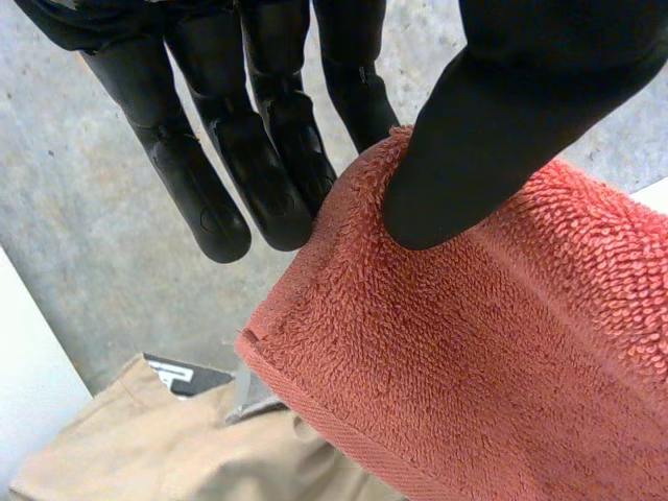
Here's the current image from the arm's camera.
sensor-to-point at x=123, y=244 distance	63.8cm
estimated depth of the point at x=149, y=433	36.3cm
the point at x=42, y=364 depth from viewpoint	58.6cm
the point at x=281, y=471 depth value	27.9cm
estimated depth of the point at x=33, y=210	60.8cm
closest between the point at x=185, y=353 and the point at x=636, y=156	the point at x=185, y=353
